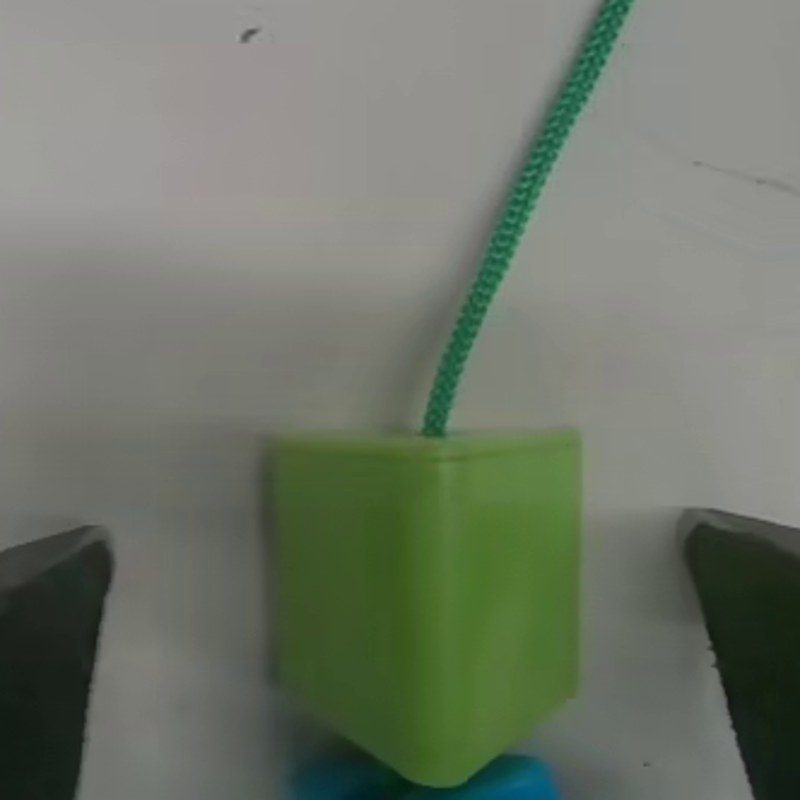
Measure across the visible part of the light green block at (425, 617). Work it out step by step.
Actual size ≈ 3.1 cm
Opposite edges: (423, 440), (427, 785)
Size in pixels = √((427 - 423)² + (785 - 440)²) = 345 px
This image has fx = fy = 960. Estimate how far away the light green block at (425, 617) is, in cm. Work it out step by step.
Distance from the camera = focal length · actual size / size in pixels = 960 · 3.1 / 345 = 8.6 cm
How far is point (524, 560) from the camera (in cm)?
8.7
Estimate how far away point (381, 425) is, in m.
0.100
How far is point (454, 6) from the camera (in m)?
0.092
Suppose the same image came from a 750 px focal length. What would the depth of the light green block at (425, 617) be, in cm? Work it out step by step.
Distance from the camera = focal length · actual size / size in pixels = 750 · 3.1 / 345 = 6.7 cm
